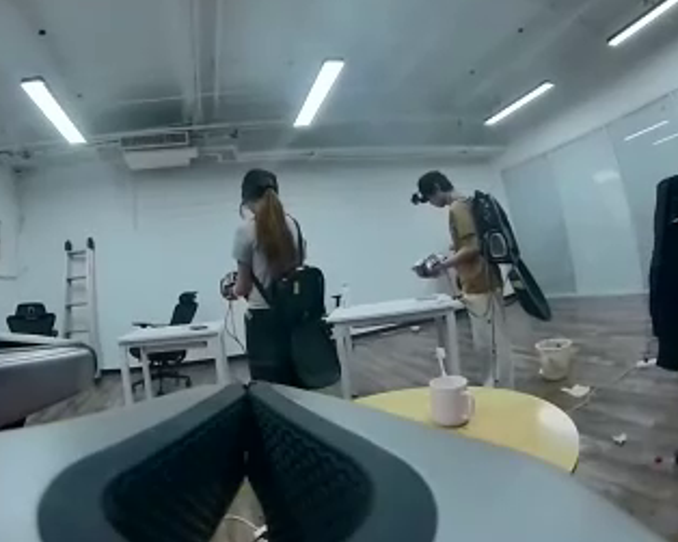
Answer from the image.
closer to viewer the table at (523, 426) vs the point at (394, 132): the table at (523, 426)
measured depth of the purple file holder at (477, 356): purple file holder not found
